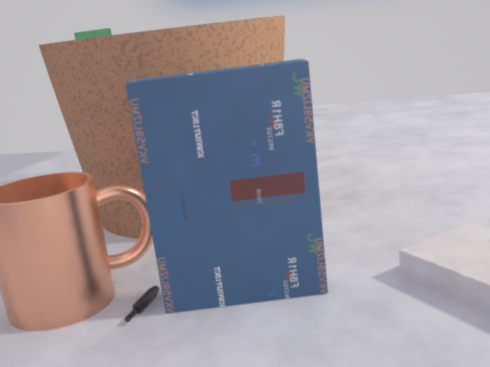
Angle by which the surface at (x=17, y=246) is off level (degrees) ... 90
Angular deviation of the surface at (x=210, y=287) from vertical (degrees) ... 0
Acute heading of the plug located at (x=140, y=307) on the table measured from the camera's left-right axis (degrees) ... 73
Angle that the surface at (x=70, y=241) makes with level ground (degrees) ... 90
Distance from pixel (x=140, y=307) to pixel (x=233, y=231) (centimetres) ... 7.8
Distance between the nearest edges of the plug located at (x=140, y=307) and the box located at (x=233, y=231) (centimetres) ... 0.8
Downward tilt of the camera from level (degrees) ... 16
